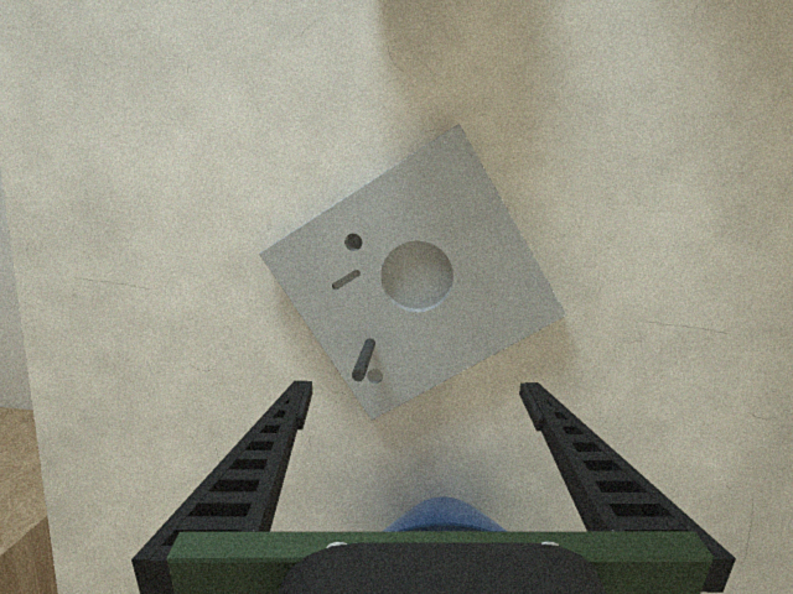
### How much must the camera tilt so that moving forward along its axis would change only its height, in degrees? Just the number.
14

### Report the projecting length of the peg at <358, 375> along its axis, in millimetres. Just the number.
49

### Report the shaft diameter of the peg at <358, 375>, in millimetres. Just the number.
7

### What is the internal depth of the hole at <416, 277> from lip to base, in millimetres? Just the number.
8

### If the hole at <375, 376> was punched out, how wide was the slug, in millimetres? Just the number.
10

